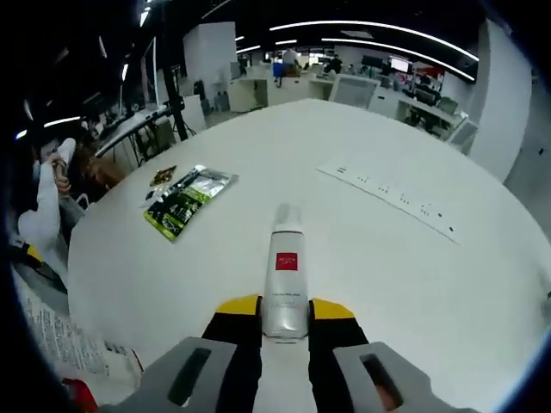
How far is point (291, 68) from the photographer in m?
2.068

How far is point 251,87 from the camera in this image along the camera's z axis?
286.7 cm

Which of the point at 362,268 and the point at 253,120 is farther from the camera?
the point at 253,120

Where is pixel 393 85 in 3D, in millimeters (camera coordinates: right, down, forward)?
(1816, -2212, 2123)

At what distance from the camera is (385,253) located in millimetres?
199

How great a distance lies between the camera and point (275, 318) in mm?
90

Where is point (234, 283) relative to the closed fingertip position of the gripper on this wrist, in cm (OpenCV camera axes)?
(-6.8, 1.9, 5.3)

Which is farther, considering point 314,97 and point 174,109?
point 314,97

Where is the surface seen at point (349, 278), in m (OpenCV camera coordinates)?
(0.069, 0.069, 0.181)

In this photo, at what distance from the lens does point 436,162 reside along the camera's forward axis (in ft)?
1.216

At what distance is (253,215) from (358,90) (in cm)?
160.7

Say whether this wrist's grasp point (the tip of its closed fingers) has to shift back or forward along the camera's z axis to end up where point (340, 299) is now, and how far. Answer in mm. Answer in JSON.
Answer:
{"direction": "forward", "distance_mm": 37}

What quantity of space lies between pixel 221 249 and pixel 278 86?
2789mm

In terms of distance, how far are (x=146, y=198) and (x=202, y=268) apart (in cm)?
23.1

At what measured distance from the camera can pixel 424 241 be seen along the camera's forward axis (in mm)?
205

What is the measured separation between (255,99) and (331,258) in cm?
379.7

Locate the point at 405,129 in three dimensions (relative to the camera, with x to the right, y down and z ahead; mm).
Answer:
(458, -330, 539)

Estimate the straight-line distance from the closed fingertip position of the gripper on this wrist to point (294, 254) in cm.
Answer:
2.7

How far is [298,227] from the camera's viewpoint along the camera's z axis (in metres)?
0.154

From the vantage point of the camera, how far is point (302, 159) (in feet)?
1.139

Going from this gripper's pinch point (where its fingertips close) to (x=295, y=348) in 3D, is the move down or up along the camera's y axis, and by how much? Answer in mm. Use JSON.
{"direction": "down", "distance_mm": 67}

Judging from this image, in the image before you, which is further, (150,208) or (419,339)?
(150,208)

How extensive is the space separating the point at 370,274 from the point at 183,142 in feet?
1.941

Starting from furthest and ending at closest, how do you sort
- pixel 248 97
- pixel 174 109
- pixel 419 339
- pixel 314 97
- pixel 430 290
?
pixel 248 97, pixel 314 97, pixel 174 109, pixel 430 290, pixel 419 339

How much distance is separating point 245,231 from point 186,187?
0.540 feet

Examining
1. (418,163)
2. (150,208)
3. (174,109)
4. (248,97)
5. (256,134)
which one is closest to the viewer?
(150,208)

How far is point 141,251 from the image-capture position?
0.204 metres
